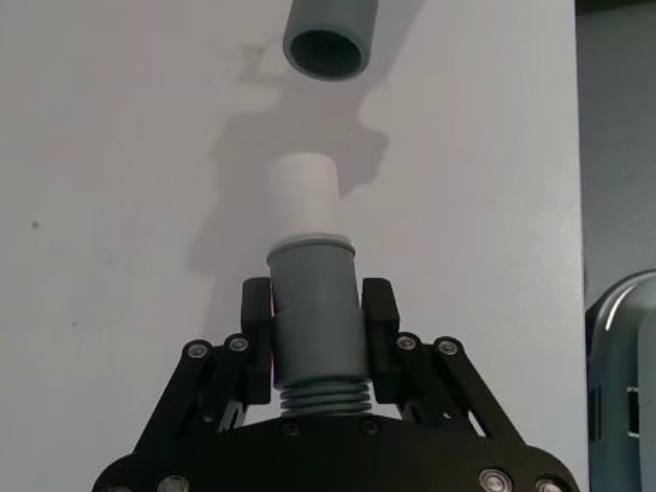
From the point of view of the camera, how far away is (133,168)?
1.259ft

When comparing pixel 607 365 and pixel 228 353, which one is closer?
pixel 228 353

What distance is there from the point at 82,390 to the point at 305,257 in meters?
0.218

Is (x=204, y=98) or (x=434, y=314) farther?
(x=204, y=98)

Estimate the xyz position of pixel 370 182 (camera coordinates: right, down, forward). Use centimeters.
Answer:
(2.7, -4.1, 36.2)

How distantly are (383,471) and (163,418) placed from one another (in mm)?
53

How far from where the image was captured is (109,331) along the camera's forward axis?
0.330 meters

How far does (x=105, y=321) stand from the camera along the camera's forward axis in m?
0.333

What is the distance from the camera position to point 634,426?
2.300 ft

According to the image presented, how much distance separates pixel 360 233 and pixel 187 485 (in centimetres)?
24.8

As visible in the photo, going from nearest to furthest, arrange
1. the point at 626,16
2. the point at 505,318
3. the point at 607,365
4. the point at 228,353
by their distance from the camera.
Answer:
the point at 228,353 < the point at 505,318 < the point at 607,365 < the point at 626,16

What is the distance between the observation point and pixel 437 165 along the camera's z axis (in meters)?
0.361

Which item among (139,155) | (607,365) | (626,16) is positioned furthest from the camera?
(626,16)

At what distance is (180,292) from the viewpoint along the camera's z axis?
0.338 m

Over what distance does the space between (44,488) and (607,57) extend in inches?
45.78

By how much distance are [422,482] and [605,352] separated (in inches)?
29.21

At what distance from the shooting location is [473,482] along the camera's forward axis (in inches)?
4.43

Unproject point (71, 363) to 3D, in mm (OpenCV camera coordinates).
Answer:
(-152, 70, 322)

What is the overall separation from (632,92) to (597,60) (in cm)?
9.5

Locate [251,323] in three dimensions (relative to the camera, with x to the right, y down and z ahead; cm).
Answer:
(-2.2, 2.2, 15.6)

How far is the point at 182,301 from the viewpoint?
33.5 cm

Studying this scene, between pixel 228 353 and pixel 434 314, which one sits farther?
pixel 434 314

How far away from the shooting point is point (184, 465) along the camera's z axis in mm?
114
